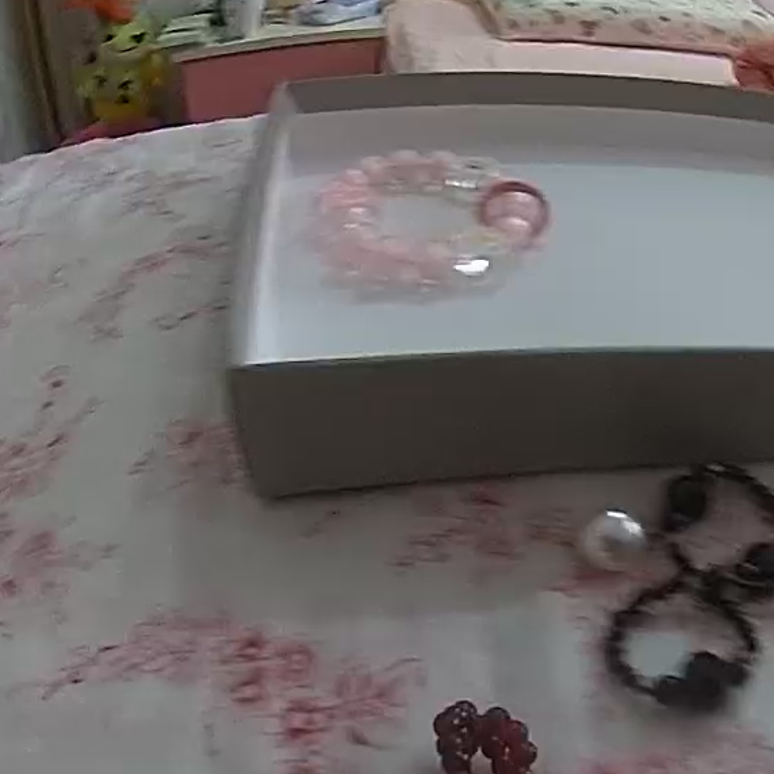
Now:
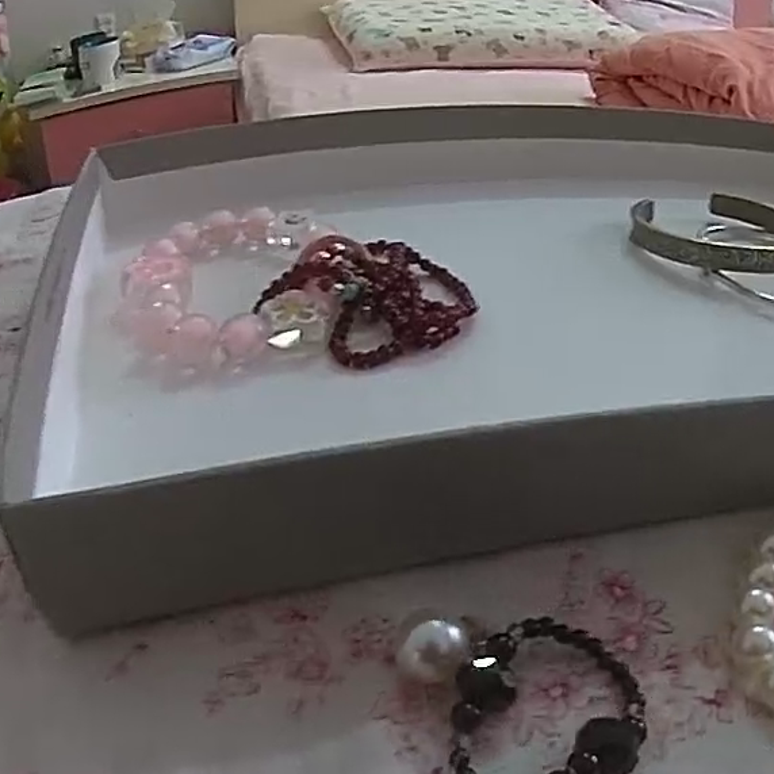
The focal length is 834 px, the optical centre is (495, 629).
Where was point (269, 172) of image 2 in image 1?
[445, 120]
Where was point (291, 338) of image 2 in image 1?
[479, 267]
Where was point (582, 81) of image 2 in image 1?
[725, 67]
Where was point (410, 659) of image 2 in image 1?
[589, 544]
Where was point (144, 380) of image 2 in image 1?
[338, 290]
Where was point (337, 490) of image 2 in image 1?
[537, 387]
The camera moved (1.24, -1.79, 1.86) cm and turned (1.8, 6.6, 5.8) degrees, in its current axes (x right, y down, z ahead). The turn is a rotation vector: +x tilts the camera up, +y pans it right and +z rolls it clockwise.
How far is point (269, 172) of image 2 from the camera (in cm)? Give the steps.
Match in image 1: (445, 120)
Lens distortion: too large to triangulate
Depth ≈ 26.8 cm
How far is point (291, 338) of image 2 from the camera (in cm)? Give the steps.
Match in image 1: (479, 267)
Lens distortion: too large to triangulate
Depth ≈ 20.7 cm
